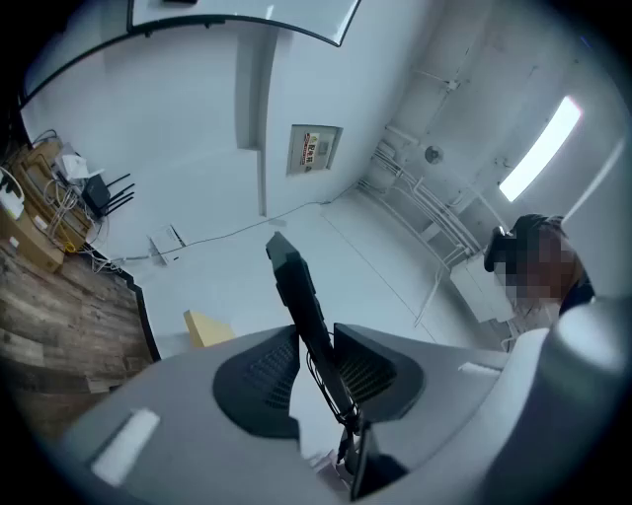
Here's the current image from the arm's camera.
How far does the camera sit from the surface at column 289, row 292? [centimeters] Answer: about 8.2 cm
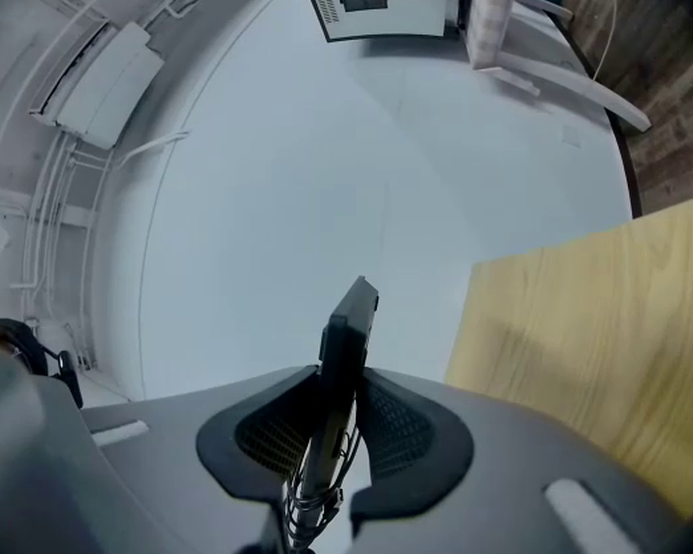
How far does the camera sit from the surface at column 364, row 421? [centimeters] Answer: about 9.7 cm
